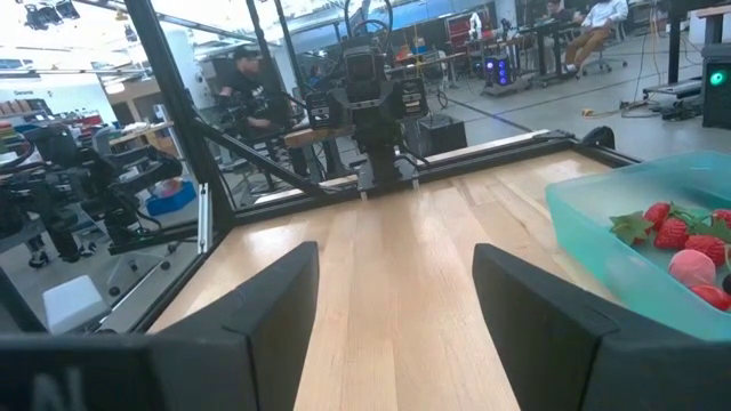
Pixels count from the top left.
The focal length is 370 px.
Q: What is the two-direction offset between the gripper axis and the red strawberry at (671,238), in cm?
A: Right: 29.3 centimetres, down: 10.2 centimetres
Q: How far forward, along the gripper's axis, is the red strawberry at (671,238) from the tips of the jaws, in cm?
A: 23.7 centimetres
